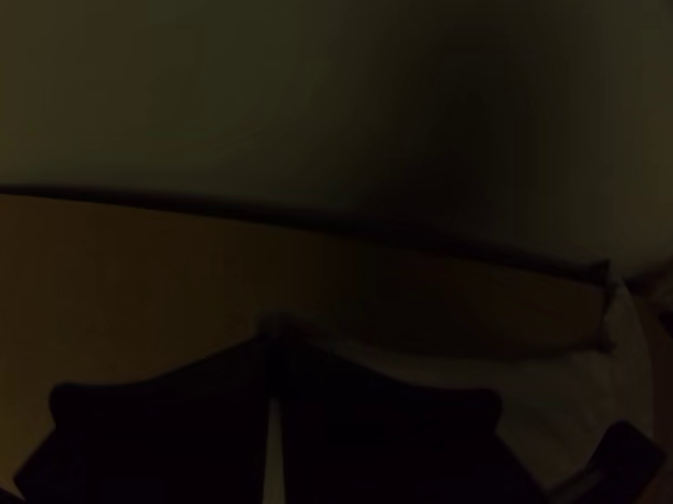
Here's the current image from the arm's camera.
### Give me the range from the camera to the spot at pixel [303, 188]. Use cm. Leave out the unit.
20.6

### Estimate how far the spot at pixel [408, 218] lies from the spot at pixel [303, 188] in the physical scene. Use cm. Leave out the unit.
8.5

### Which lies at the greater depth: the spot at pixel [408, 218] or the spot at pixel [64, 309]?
spot at pixel [408, 218]

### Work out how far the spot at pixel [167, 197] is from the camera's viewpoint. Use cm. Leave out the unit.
20.6

